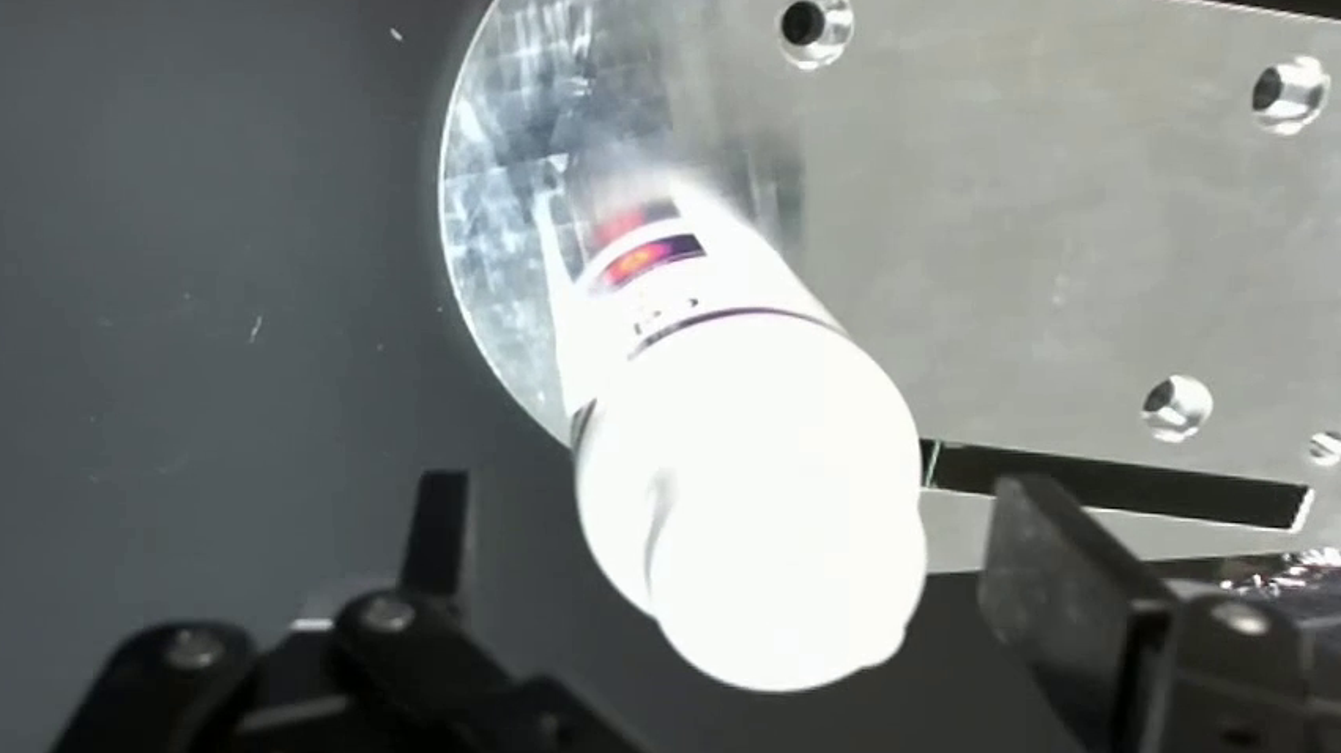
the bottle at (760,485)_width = 5.3 cm.
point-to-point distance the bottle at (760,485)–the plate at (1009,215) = 11.9 cm.
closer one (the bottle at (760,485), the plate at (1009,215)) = The bottle.
